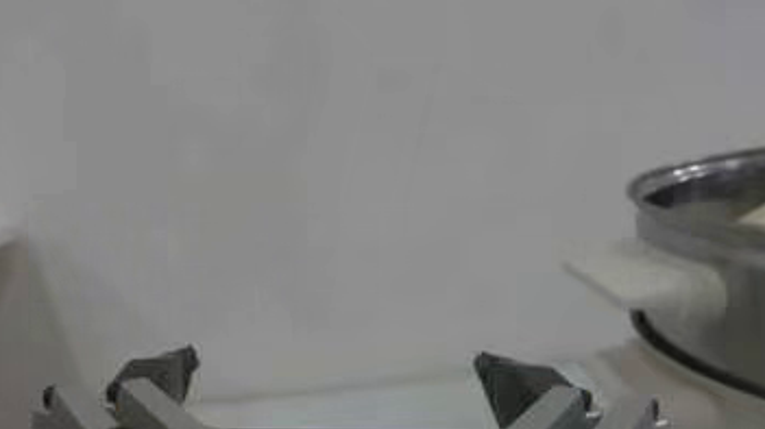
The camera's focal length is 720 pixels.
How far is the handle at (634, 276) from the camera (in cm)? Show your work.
Physical size ~ 7.4 cm
Endpoints: (583, 257), (724, 310)
Size in pixels = sqrt((724 - 583)**2 + (310 - 257)**2) = 151 px
Distance from the camera = focal length * physical size / size in pixels = 720 * 7.4 / 151 = 35.3 cm
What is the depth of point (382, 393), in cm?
68.5
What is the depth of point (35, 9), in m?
0.672
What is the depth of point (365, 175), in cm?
68.2
